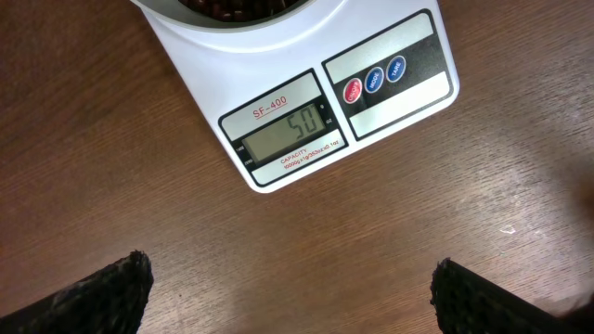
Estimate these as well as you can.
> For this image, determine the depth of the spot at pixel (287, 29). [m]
0.161 m
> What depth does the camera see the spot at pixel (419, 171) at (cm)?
22.1 cm
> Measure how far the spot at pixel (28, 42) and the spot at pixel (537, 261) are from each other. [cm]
40.9 cm
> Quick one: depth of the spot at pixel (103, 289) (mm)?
76 mm
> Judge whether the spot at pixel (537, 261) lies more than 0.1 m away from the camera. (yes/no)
yes
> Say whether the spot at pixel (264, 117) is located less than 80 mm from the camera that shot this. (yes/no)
no
